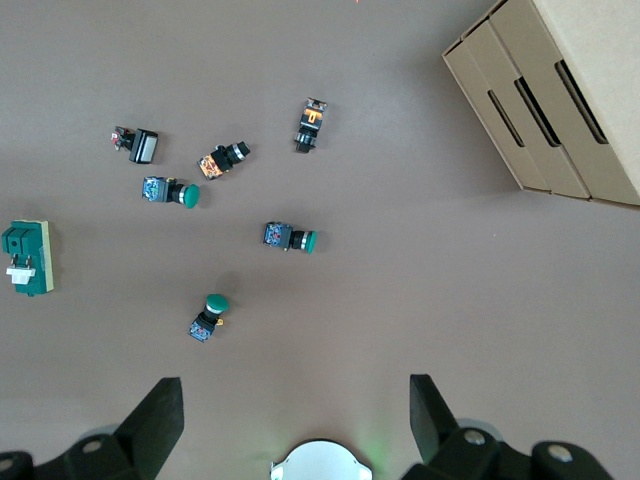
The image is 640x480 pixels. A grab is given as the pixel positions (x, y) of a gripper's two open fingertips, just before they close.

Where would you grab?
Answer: [[294, 123], [326, 132]]

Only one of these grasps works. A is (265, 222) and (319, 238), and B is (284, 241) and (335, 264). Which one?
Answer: A

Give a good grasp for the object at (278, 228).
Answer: [[286, 252], [295, 218]]

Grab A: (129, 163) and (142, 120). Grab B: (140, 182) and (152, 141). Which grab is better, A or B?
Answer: A

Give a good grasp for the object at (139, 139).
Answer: [[134, 164], [147, 124]]

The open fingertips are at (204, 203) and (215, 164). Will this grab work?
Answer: No

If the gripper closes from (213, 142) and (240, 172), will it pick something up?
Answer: Yes

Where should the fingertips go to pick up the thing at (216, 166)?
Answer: [[215, 142], [237, 173]]

